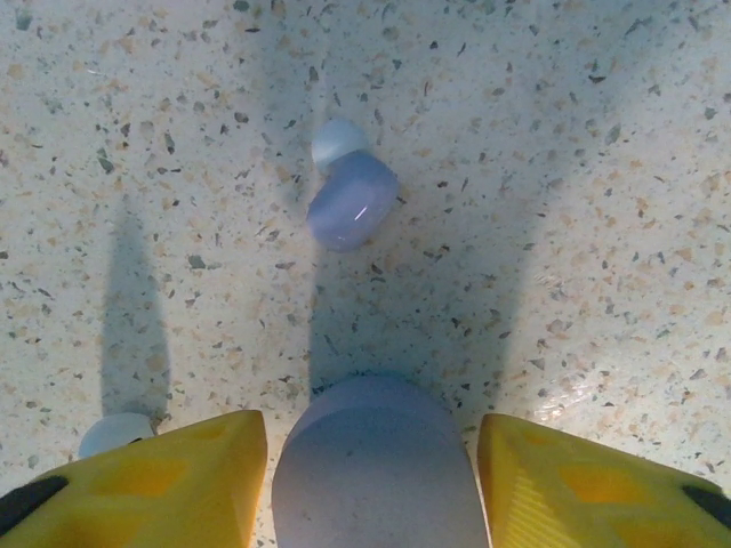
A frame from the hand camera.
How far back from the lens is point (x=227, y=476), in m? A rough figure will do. It's 0.07 m away.
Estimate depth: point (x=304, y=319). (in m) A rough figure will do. The camera is 0.10 m from point (x=304, y=319).
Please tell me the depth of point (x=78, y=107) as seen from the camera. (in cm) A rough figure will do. I'd estimate 10 cm.
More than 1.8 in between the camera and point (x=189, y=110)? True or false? True.
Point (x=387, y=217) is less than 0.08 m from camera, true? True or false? False.
